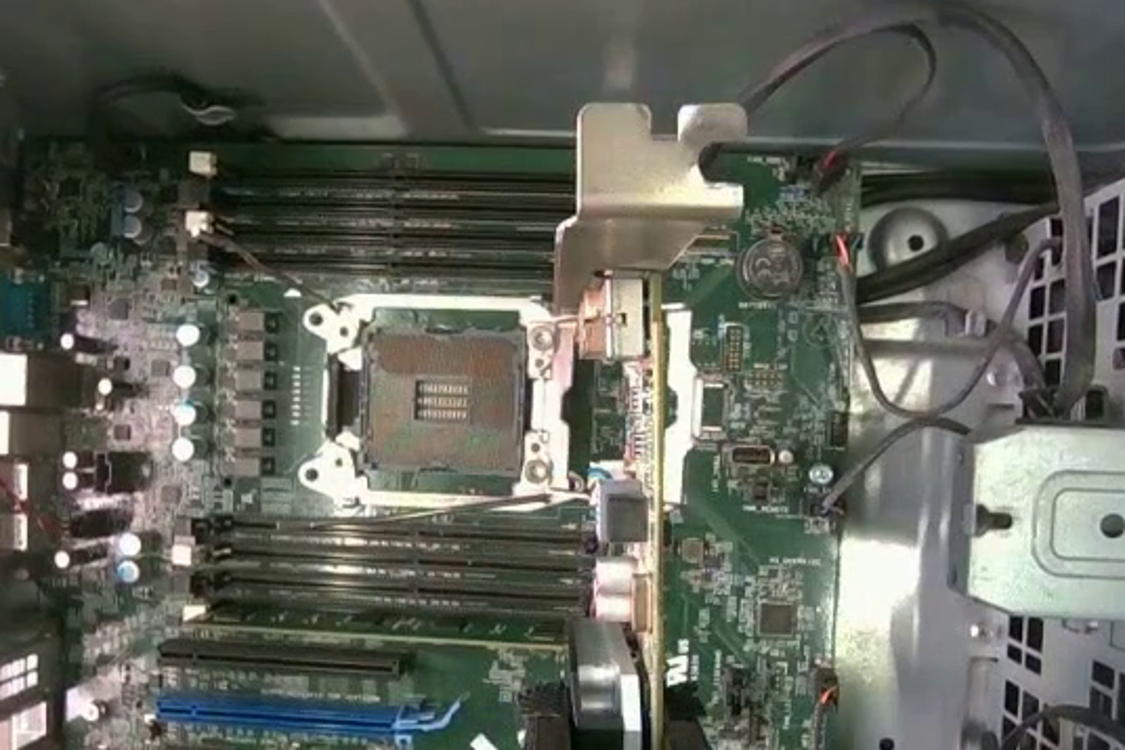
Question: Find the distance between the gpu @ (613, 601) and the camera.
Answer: 15.5 centimeters

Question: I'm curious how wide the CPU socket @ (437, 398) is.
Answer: 8.5 centimeters

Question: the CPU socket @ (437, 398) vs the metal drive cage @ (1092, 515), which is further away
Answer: the CPU socket

